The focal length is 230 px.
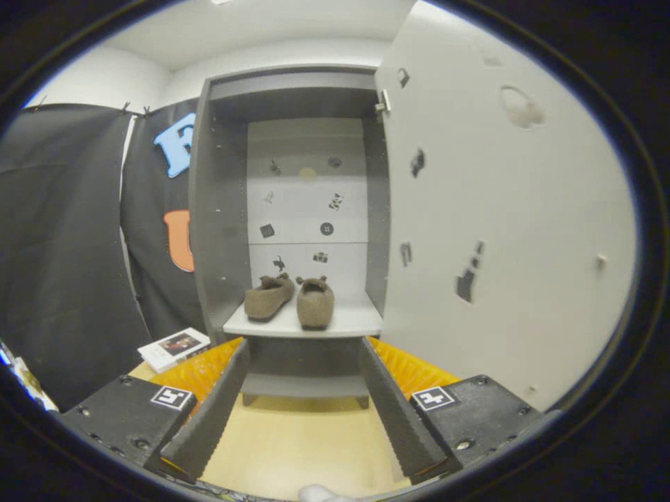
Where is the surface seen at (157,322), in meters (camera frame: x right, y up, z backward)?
(-0.936, -0.439, -0.895)

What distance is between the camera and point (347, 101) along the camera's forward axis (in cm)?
48.8

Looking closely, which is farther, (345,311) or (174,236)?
(174,236)

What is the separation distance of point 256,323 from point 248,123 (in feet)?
2.267

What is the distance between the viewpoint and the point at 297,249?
0.672 m

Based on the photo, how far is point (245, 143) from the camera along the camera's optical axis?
593mm

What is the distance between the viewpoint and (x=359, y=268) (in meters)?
0.697

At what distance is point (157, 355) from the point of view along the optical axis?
1.661ft

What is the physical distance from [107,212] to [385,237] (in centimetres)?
115.3

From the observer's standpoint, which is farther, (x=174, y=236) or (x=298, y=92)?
(x=174, y=236)

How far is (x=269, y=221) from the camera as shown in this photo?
25.70 inches

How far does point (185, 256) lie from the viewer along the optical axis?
0.882 metres

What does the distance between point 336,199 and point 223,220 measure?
1.096 feet

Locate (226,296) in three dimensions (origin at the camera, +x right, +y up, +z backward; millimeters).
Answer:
(-244, -119, -468)

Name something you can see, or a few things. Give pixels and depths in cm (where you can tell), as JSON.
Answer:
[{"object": "shoe cabinet", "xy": [217, 229], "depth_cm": 43.9}, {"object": "pale shelf", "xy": [350, 321], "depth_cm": 49.5}, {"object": "white box", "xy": [174, 348]}]

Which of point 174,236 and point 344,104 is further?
point 174,236

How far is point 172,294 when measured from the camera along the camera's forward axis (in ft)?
2.936

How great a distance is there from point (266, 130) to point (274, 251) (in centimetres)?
45.1
